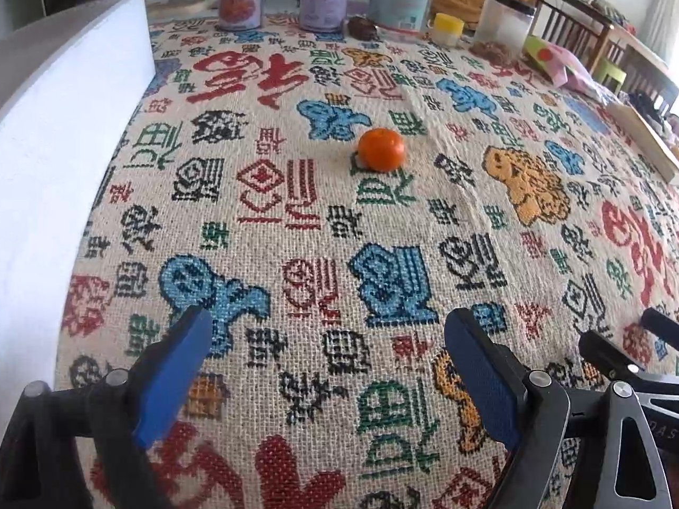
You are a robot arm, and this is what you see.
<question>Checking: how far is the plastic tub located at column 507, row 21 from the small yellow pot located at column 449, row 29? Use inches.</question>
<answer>3.9 inches.</answer>
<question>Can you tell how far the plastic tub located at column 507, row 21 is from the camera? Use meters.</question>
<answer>0.371 meters.</answer>
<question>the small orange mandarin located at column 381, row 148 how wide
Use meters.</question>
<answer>0.035 meters.</answer>
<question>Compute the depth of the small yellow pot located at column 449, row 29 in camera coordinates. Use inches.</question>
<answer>15.8 inches.</answer>
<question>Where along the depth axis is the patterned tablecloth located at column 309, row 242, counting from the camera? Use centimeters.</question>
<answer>18.4 centimeters.</answer>
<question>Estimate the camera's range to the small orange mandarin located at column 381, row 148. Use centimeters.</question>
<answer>21.3 centimeters.</answer>
